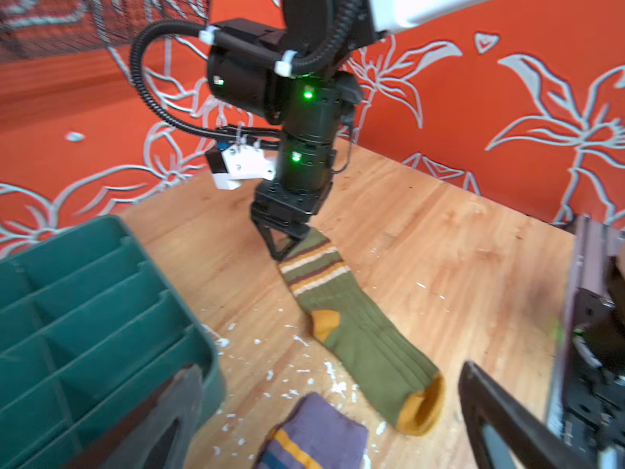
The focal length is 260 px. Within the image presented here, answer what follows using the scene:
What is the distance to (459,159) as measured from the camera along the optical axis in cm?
62.0

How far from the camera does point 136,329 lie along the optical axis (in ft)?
1.01

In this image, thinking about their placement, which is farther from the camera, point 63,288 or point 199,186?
point 199,186

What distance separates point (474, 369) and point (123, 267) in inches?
16.86

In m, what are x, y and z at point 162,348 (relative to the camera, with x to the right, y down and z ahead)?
(-0.188, 0.133, 0.348)

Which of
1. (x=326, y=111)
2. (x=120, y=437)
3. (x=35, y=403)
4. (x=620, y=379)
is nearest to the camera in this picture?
(x=120, y=437)

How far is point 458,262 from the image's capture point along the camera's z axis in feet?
1.43

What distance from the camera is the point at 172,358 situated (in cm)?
28.5

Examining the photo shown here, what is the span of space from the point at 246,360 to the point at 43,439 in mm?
201

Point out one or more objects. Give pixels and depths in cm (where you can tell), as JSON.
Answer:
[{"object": "purple sock", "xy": [315, 434], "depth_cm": 27.4}, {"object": "dark green divided tray", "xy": [68, 305]}]

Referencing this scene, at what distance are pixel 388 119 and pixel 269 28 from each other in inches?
21.44

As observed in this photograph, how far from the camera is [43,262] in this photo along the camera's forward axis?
36.9 centimetres

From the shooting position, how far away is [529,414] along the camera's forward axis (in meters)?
0.07

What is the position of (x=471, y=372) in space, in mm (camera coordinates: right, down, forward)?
(53, 43, 86)

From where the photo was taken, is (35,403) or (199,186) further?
(199,186)

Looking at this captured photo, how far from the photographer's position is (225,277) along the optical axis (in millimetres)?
427

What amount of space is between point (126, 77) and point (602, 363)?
32.35 inches

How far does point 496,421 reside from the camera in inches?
2.86
